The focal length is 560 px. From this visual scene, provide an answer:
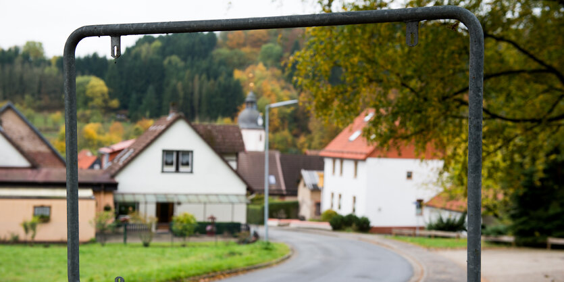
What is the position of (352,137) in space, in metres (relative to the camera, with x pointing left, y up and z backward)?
(-6.13, 0.29, -48.94)

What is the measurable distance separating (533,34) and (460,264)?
9.82m

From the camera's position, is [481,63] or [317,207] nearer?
[481,63]

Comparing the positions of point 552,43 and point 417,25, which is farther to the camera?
point 552,43

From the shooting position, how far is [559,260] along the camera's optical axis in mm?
20188

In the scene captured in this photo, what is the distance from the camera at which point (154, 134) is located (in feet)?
112

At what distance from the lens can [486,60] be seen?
1413 cm

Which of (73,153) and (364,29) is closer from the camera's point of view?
(73,153)

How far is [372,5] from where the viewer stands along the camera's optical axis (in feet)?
39.1

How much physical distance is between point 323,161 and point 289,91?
54.7 ft

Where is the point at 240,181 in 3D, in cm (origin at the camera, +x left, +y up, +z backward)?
(262, -254, -3509)

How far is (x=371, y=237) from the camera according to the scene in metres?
35.5

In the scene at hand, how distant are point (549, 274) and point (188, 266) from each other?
1035 cm

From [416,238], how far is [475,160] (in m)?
29.8

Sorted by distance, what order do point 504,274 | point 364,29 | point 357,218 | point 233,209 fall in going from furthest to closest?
point 357,218, point 233,209, point 504,274, point 364,29

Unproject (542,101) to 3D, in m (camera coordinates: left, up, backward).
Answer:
(-7.19, 1.10, -15.45)

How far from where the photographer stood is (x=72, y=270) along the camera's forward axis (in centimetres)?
480

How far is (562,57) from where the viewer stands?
13.7 metres

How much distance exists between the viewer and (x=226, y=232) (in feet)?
99.7

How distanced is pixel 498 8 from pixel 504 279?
24.7 ft

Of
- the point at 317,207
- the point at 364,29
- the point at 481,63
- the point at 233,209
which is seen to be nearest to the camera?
the point at 481,63

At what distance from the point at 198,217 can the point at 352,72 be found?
24462 millimetres

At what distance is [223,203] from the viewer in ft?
113
